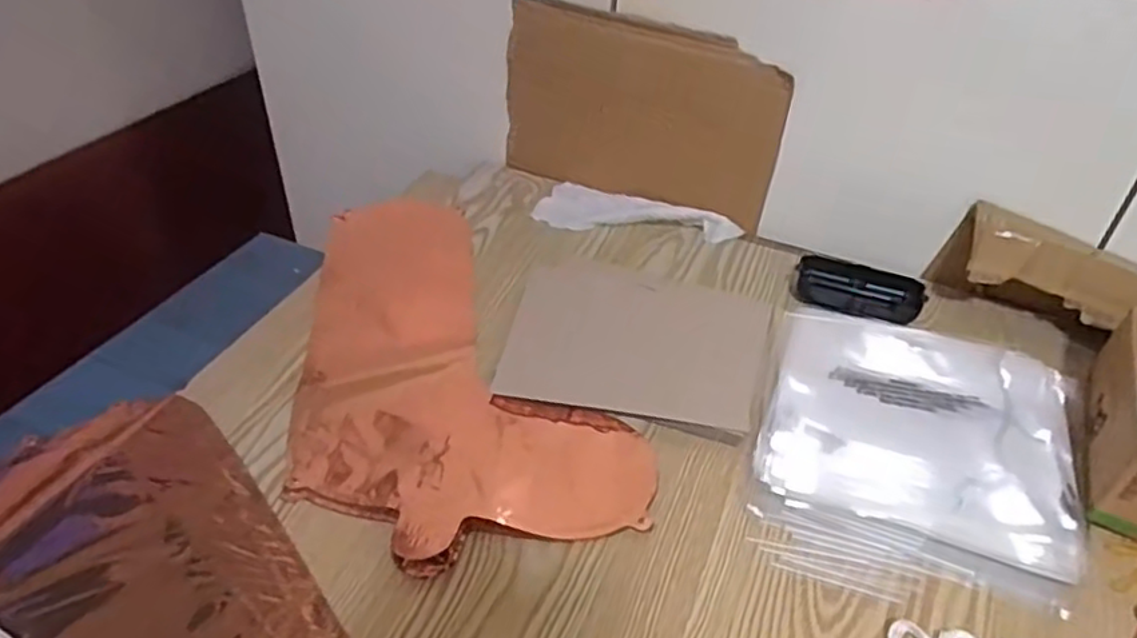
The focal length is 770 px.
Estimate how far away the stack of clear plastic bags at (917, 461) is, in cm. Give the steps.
Endpoints: (750, 459), (1086, 523)
Real span ≈ 24.9 cm
Span in the image = √((1086 − 750)² + (523 − 459)²) = 342 px
Distance from the camera = focal length × real span / span in the image = 770 × 24.9 / 342 = 56.1 cm
